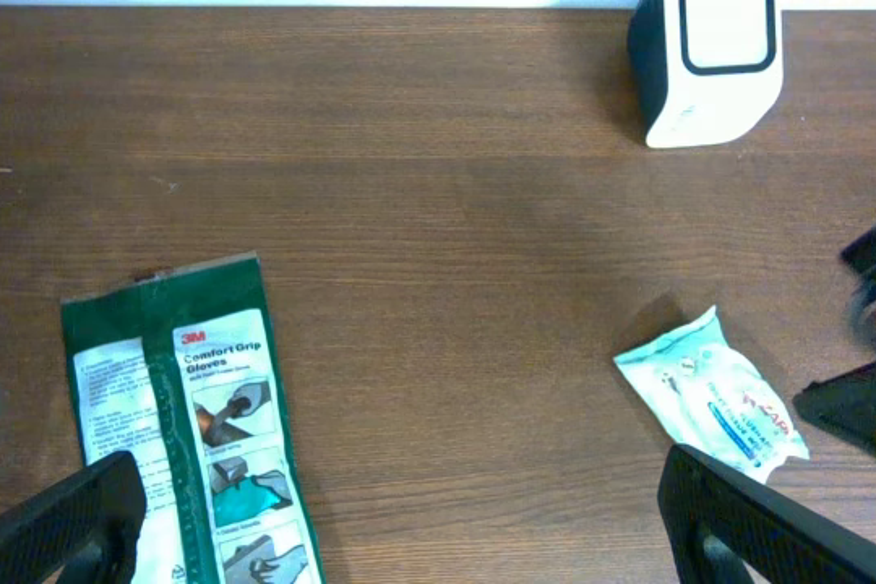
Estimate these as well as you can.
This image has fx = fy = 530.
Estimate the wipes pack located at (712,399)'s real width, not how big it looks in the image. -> 0.075 m
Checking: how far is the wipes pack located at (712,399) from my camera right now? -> 0.354 m
